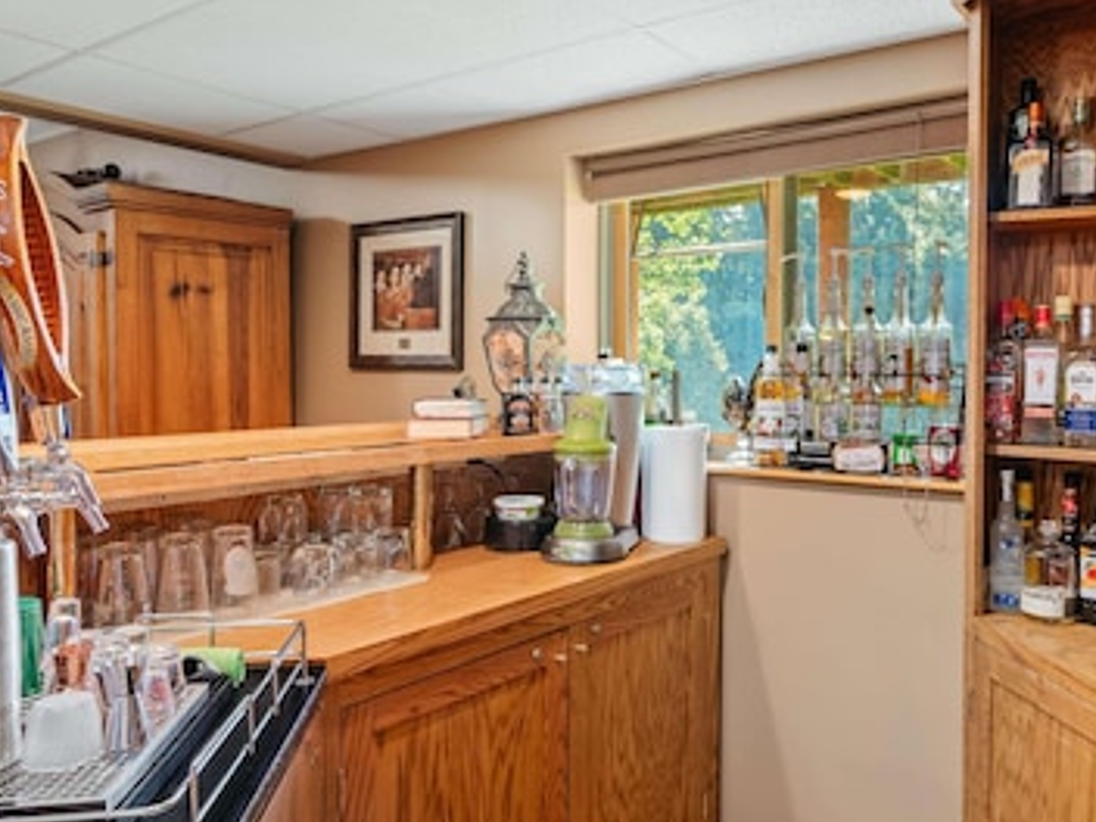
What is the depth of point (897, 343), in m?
2.420
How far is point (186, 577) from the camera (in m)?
1.785
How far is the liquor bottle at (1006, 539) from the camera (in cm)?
202.1
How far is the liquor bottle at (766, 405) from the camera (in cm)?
258.4
